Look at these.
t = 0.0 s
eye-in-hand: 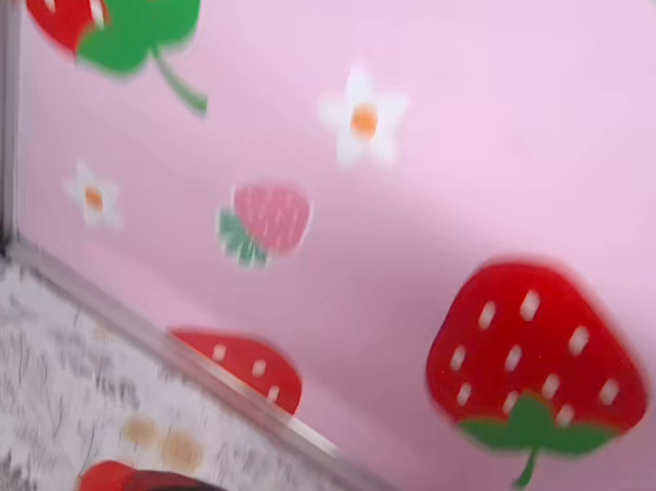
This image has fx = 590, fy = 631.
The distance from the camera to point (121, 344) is 53.4cm.
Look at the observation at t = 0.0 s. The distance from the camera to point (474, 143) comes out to 38.0cm.
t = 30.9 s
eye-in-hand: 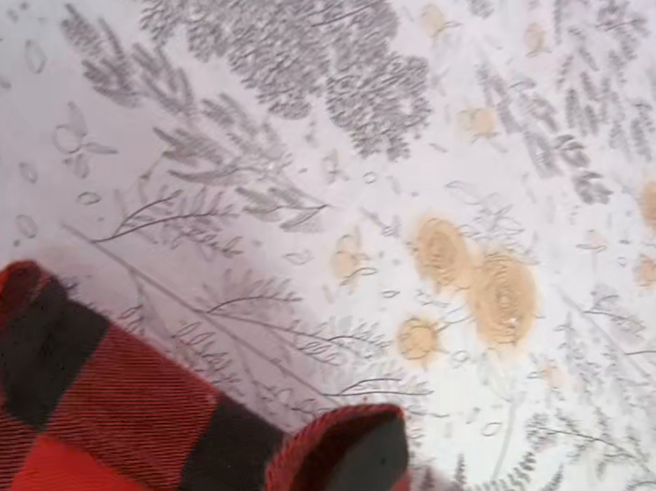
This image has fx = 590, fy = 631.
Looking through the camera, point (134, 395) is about 15.6cm away.
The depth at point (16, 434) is 13.9cm.
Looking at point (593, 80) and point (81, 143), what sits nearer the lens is point (81, 143).
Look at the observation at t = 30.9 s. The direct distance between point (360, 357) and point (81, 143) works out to 11.7cm.
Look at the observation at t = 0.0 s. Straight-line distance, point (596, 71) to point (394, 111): 11.3cm.
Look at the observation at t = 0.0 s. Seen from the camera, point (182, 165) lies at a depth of 46.8cm.
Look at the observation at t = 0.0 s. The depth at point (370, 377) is 49.7cm.
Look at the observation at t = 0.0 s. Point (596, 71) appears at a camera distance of 34.2cm.
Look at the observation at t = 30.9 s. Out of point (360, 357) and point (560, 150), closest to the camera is point (360, 357).
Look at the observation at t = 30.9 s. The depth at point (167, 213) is 19.5cm.
